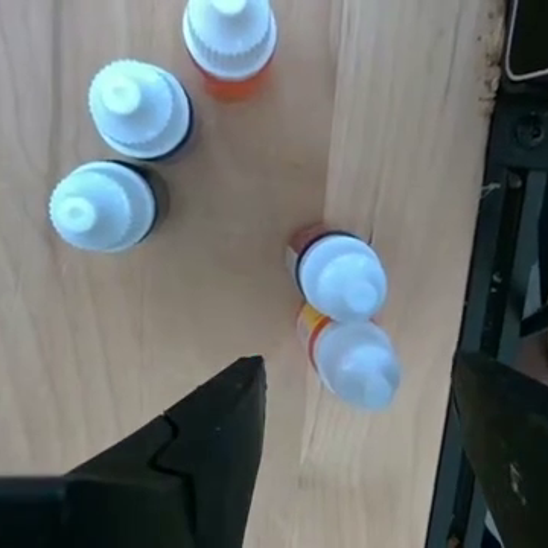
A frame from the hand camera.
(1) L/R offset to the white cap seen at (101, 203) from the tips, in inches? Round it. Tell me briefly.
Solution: About 2 inches left.
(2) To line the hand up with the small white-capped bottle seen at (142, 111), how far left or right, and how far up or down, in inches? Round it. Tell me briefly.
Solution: Shift it 2 inches left and 2 inches up.
